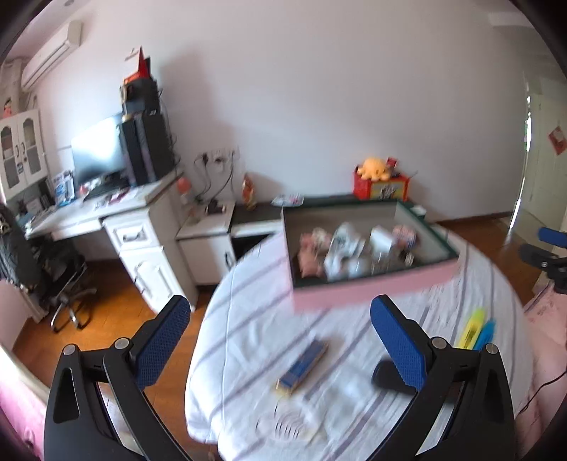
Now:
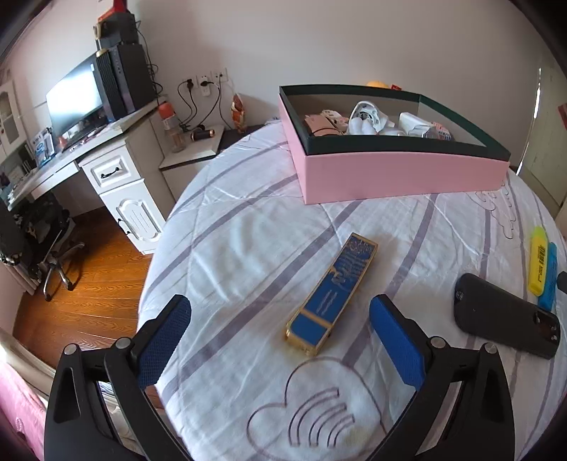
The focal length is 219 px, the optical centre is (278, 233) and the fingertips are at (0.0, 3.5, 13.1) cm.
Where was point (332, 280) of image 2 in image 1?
[302, 359]
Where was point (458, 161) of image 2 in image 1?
[408, 274]
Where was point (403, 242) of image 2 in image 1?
[348, 339]
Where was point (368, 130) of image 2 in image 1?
[336, 266]
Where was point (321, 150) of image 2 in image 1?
[304, 284]
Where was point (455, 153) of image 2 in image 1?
[405, 270]
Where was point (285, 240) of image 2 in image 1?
[280, 337]
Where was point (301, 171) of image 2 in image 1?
[291, 293]
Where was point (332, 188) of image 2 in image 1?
[311, 303]
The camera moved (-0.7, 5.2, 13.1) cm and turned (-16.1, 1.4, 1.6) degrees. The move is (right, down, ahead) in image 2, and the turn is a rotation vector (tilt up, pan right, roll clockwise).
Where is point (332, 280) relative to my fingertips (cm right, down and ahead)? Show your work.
Match in image 1: (302, 359)
Lens distortion: too large to triangulate
Depth ≈ 11.5 cm
Right of the camera = (x - centre x) × depth / focal length = (332 - 278) × 11.5 / 219 = 2.8 cm
Down from the camera = (y - centre y) × depth / focal length = (280 - 233) × 11.5 / 219 = 2.5 cm
Offset = (right, down, depth) - fingertips = (2.8, 2.5, 11.5) - (0.0, 3.5, 13.1) = (2.8, -1.0, -1.6) cm
Between the fingers? maybe
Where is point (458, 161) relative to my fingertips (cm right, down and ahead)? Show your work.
Match in image 1: (408, 274)
Lens distortion: too large to triangulate
Depth ≈ 15.0 cm
Right of the camera ≈ 17.4 cm
Down from the camera ≈ -7.0 cm
Offset = (right, down, depth) - fingertips = (17.4, -7.0, 15.0) - (0.0, 3.5, 13.1) = (17.4, -10.5, 1.9) cm
Between the fingers? no
